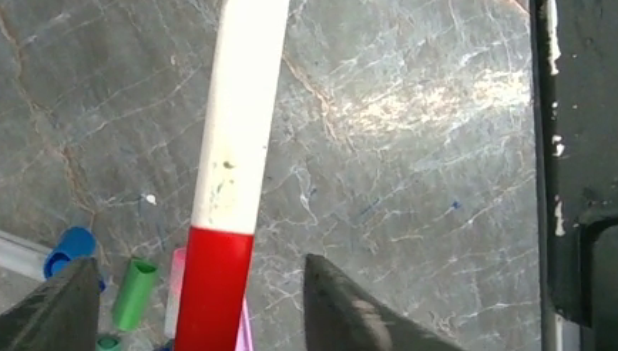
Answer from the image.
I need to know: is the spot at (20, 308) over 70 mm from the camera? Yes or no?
yes
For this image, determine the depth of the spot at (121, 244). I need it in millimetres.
roughly 258 mm
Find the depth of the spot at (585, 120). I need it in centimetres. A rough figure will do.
roughly 27 cm
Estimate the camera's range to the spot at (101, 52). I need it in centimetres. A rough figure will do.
roughly 24 cm
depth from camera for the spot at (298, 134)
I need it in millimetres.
roughly 255 mm
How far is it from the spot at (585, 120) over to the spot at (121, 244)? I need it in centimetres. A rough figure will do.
roughly 20 cm
